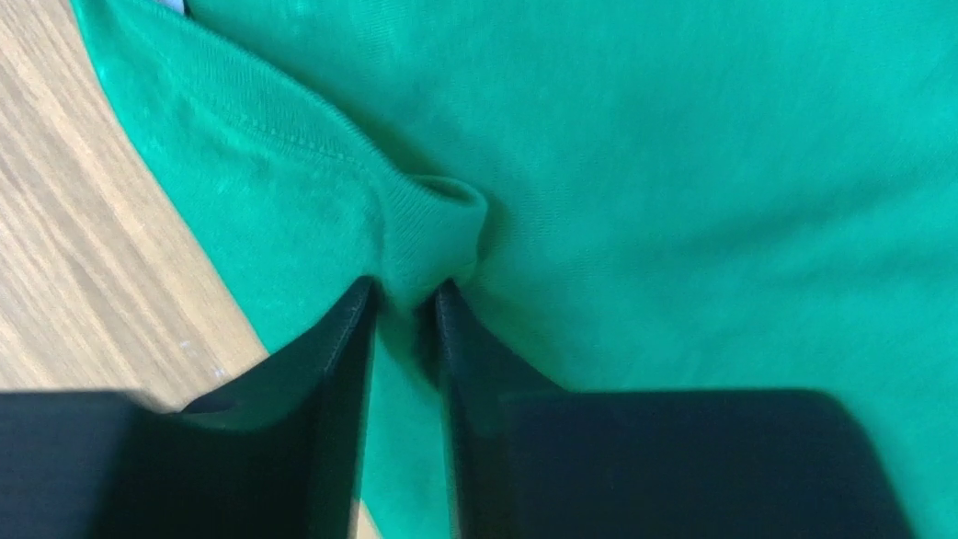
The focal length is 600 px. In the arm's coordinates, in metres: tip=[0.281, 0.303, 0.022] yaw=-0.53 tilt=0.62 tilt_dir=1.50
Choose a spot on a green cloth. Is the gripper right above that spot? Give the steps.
Green cloth: at (621, 96)
Spot straight below the gripper: (405, 292)
Offset right in the image ≈ 0.048 m
Offset up in the image ≈ 0.049 m
Image right, in the arm's axes = (cos(yaw), sin(yaw)) = (cos(-0.53), sin(-0.53)) = (0.863, -0.506)
Image up, in the arm's axes = (-sin(yaw), cos(yaw)) = (0.506, 0.863)
Move = offset right × image right + offset up × image up = 0.048 × (0.863, -0.506) + 0.049 × (0.506, 0.863) = (0.066, 0.018) m
Goal = tip + move = (0.281, 0.303) + (0.066, 0.018) = (0.347, 0.321) m
Length of the move = √(0.066² + 0.018²) = 0.068 m
Lined up (within 0.02 m)? 0.068 ≥ 0.02, so no
